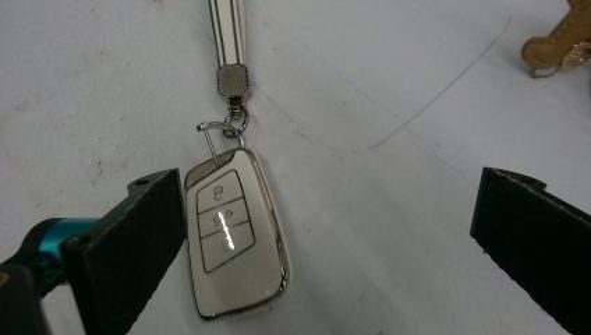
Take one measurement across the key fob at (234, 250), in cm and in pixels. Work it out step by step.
Physical size ≈ 6.4 cm
Opposite edges: (211, 159), (249, 309)
Apparent size = √((249 - 211)² + (309 - 159)²) = 155 px
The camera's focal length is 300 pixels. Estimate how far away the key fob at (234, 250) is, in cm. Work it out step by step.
Distance = focal length × physical size / apparent size = 300 × 6.4 / 155 = 12.4 cm
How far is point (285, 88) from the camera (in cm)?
16.2
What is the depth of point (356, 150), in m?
0.147
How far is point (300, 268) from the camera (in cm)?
13.0
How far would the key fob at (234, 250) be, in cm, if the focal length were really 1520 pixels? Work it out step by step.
Distance = focal length × physical size / apparent size = 1520 × 6.4 / 155 = 62.8 cm
